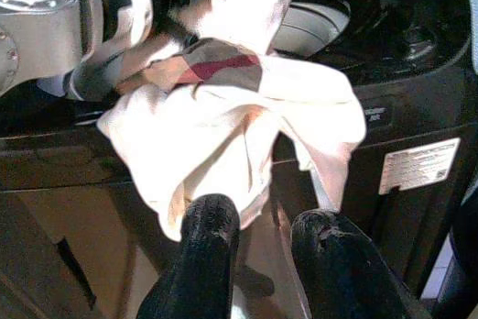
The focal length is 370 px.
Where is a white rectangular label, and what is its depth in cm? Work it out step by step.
Pixel: (418, 166)
Edge pixels: (381, 175), (453, 159)
Apparent size = √((453 - 381)² + (175 - 159)²) = 74 px
True size ≈ 6.1 cm
Depth = focal length × true size / apparent size = 370 × 6.1 / 74 = 30.5 cm
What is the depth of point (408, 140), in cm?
28.2
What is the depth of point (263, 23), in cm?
29.9
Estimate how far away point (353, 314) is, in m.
0.062
